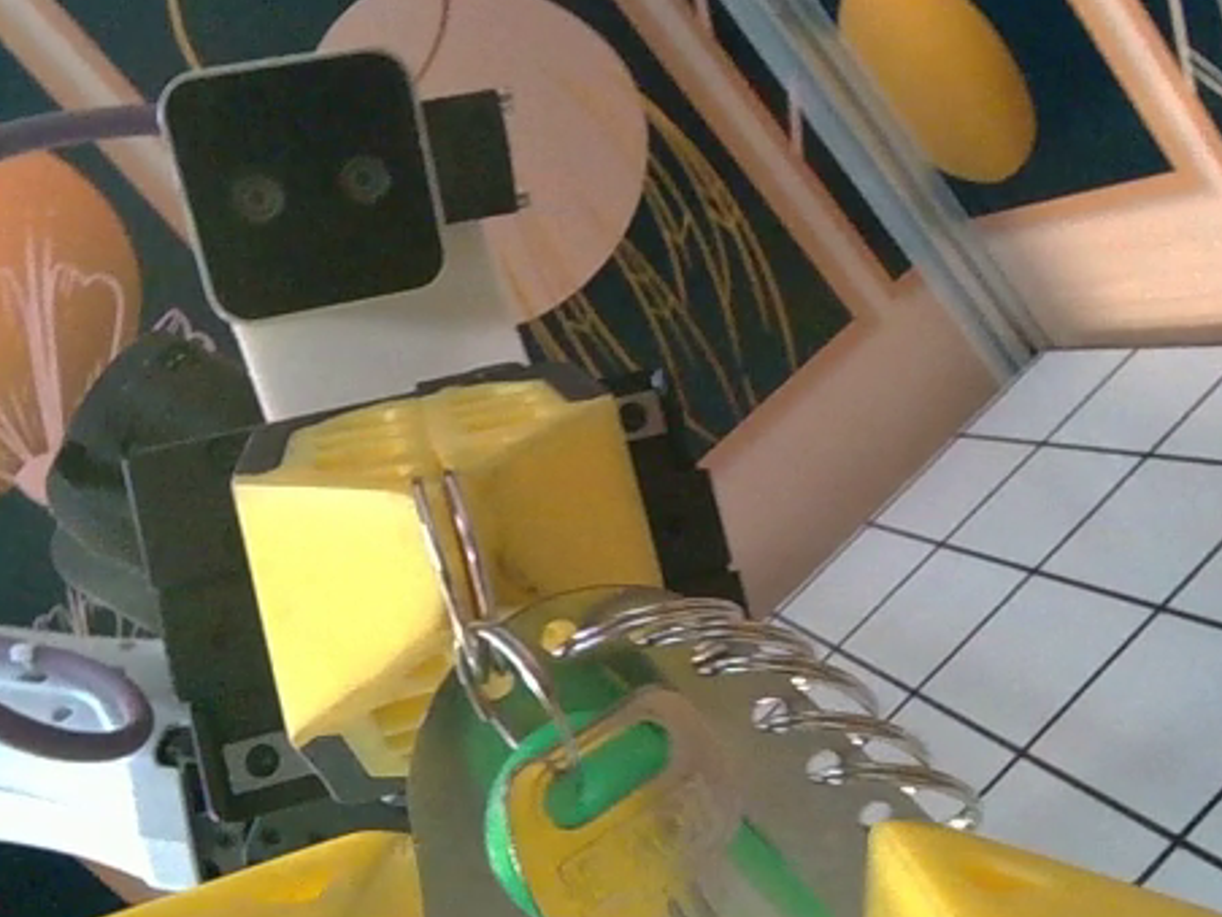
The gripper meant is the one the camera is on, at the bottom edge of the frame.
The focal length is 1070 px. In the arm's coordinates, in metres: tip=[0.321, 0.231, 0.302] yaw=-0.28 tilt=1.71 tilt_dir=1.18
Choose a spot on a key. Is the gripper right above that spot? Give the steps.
Key: pixel (625, 837)
Where the gripper would land: below the image
Offset right in the image ≈ -0.004 m
Offset up in the image ≈ 0.013 m
Image right, in the arm's axes = (cos(yaw), sin(yaw)) = (cos(-0.28), sin(-0.28)) = (0.961, -0.276)
Image up, in the arm's axes = (-sin(yaw), cos(yaw)) = (0.276, 0.961)
Move = offset right × image right + offset up × image up = -0.004 × (0.961, -0.276) + 0.013 × (0.276, 0.961) = (0.000, 0.014) m
Goal = tip + move = (0.321, 0.231) + (0.000, 0.014) = (0.321, 0.245) m
Length of the move = √(0.000² + 0.014²) = 0.014 m
Lined up (within 0.02 m)? 0.014 < 0.02, so yes
